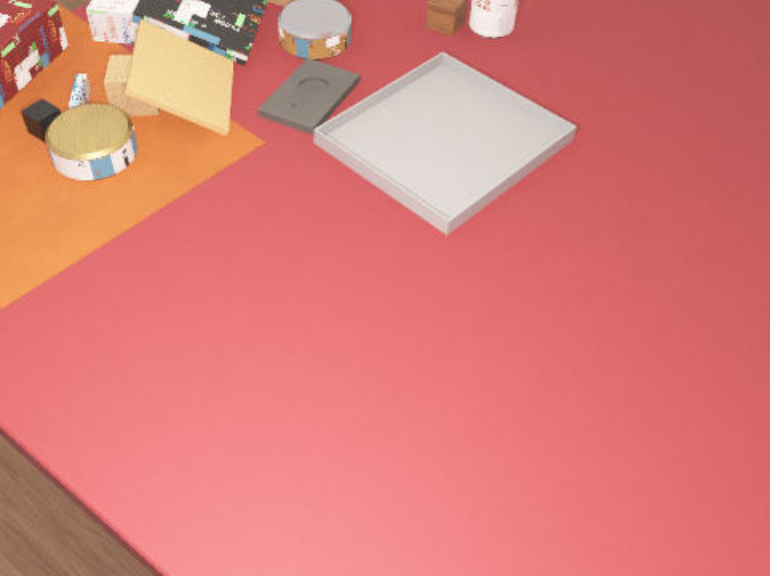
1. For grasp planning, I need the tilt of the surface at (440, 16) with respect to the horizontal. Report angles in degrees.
90
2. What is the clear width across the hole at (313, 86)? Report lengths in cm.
3.4
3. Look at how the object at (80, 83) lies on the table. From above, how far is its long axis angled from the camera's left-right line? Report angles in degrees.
84
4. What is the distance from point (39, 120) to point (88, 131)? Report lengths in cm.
6.3
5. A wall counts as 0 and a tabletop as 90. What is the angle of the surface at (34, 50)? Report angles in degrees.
0
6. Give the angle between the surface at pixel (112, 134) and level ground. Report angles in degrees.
2
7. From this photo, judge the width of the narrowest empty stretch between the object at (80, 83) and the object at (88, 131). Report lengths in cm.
1.5
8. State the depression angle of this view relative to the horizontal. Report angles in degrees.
50
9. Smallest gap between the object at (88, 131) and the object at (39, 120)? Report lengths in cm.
1.3
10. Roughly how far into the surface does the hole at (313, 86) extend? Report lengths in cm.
0.4
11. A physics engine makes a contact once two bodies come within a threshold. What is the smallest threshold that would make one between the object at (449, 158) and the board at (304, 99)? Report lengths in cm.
0.9
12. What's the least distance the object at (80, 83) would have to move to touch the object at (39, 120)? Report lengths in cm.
1.3
